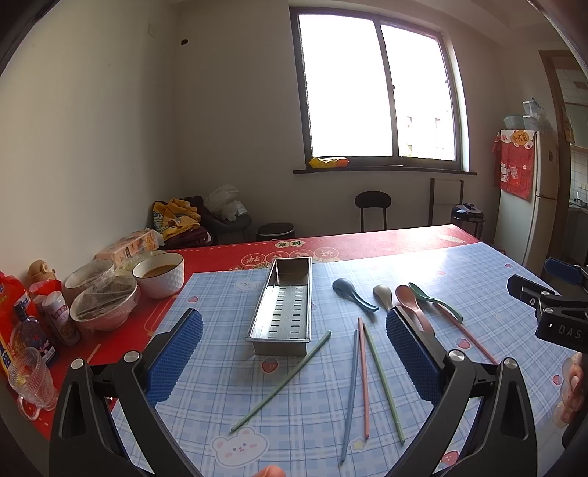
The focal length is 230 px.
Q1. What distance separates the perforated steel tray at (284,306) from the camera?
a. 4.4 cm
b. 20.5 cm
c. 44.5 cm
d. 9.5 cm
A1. c.

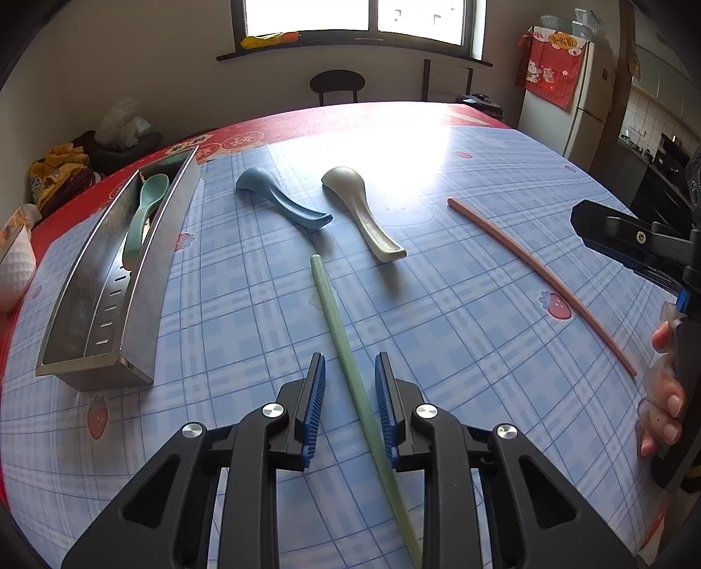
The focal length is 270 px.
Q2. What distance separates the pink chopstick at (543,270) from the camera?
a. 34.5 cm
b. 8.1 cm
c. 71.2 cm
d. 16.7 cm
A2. d.

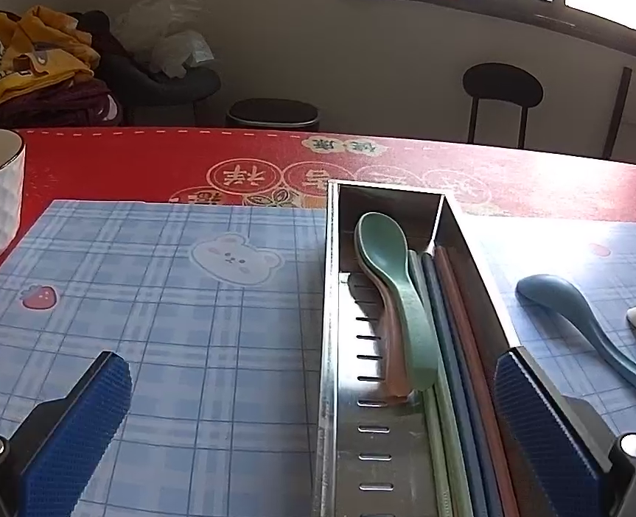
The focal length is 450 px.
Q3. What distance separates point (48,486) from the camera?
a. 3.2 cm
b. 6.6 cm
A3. b.

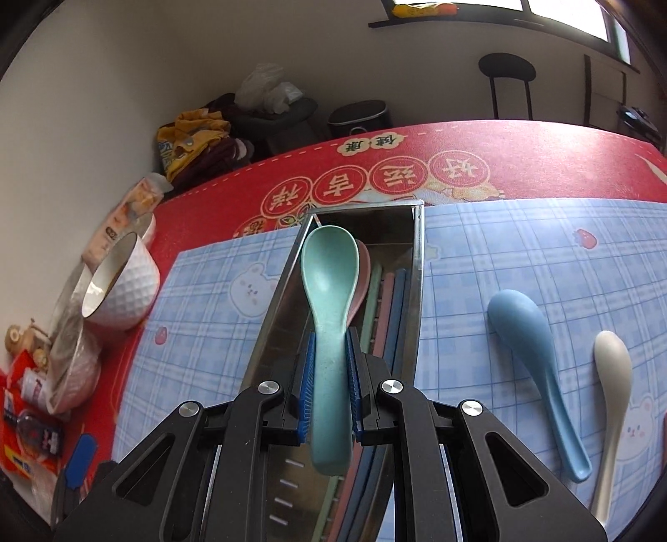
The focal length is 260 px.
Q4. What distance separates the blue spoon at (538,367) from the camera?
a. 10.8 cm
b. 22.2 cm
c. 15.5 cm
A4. a.

